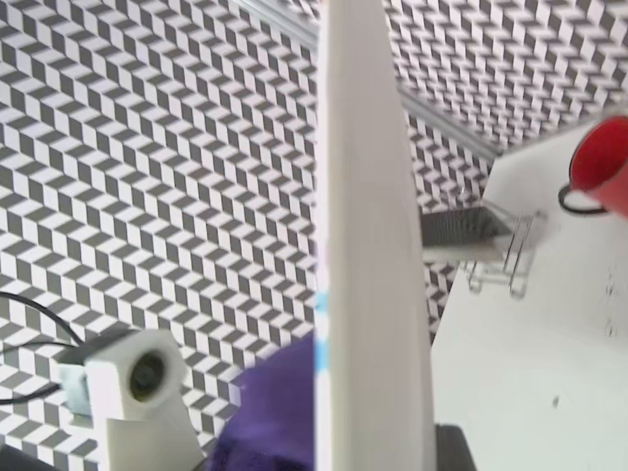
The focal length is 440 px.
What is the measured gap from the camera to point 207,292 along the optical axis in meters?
0.735

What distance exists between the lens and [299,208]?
0.774 m

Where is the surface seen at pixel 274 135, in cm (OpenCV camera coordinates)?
(-6.2, -16.5, 76.1)

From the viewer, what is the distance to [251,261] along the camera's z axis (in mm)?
751

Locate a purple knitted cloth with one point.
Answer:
(264, 459)

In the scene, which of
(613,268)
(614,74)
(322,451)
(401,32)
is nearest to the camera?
(322,451)

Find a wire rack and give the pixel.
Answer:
[499,251]

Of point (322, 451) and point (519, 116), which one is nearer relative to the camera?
point (322, 451)

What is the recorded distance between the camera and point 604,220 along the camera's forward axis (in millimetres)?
469

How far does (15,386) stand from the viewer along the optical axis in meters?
0.677

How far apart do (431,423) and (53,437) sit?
0.741 m

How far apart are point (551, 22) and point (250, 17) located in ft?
1.618

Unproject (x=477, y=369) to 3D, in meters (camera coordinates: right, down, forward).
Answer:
(0.226, 0.168, 0.585)

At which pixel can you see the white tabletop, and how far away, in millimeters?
(608,394), 395 millimeters

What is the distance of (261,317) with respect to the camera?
0.755 metres

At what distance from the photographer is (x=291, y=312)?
0.768 metres

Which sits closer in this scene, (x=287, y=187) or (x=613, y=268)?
(x=613, y=268)

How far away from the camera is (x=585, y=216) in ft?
1.633

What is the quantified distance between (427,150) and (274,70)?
1.020 ft

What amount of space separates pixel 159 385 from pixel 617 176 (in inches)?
16.53
